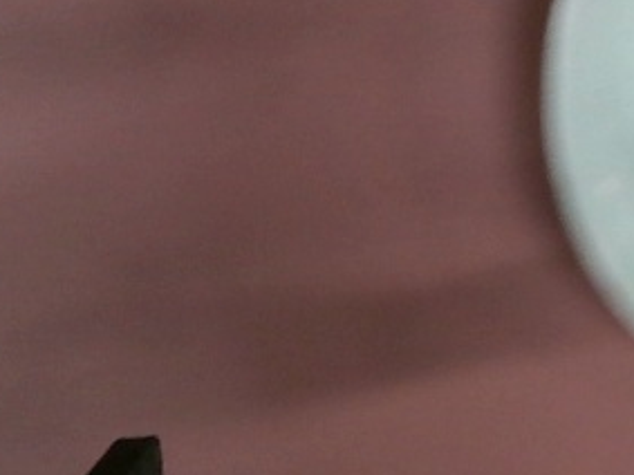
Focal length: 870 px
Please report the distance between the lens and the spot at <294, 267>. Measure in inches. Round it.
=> 10 in, roughly.
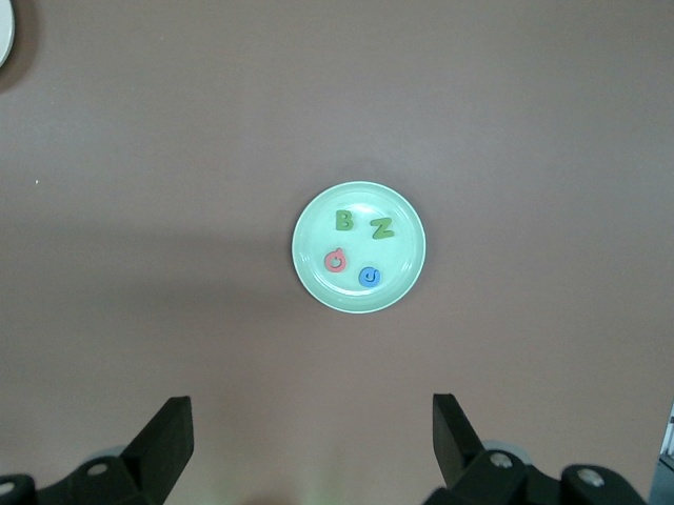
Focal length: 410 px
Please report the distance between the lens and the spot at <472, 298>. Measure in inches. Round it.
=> 26 in, roughly.
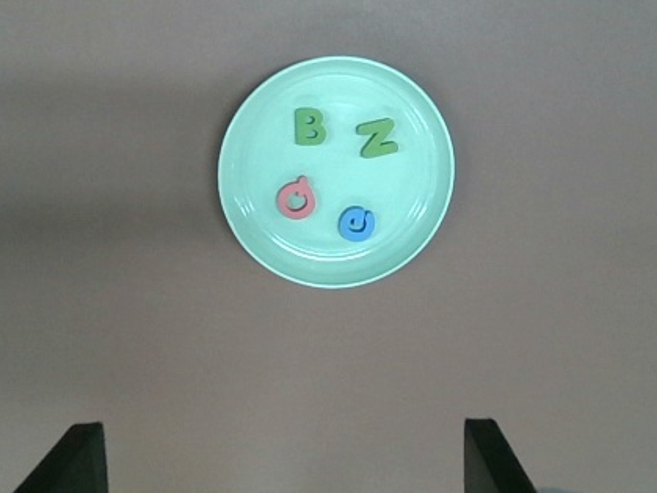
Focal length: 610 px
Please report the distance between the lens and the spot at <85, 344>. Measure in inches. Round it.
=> 22 in, roughly.
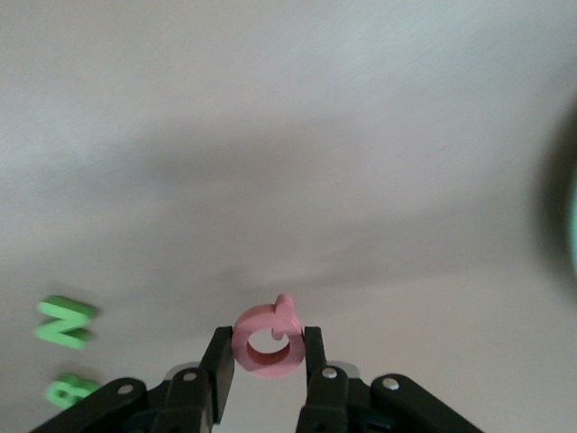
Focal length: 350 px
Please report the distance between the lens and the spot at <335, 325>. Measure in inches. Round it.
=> 9 in, roughly.
